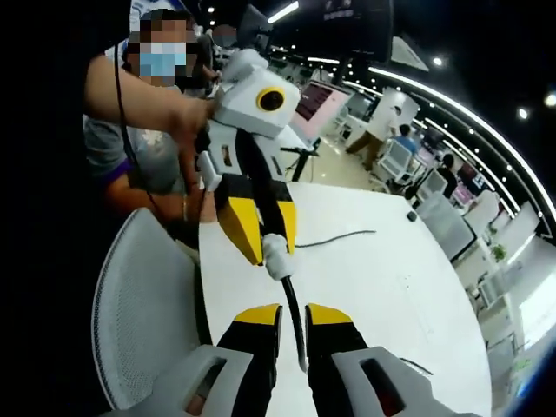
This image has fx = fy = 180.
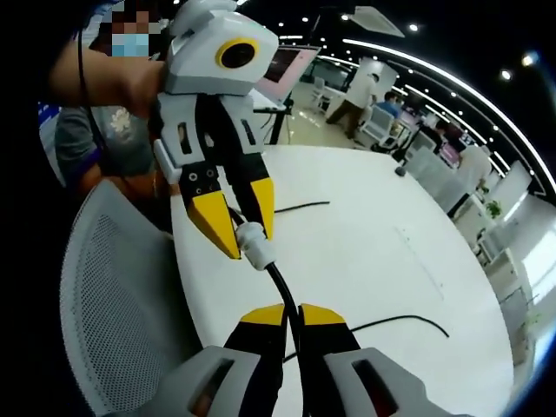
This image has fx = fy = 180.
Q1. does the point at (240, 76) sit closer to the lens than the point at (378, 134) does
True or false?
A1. true

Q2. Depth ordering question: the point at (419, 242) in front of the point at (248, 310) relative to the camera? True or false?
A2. false

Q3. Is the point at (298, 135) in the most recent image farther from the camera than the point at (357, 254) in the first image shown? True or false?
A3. true

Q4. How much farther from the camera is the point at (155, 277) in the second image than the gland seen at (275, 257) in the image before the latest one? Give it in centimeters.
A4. 11.3

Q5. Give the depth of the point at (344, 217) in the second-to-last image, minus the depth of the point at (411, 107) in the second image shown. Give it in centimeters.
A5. -188.6

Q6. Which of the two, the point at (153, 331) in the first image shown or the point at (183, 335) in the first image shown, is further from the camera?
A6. point at (183, 335) in the first image shown

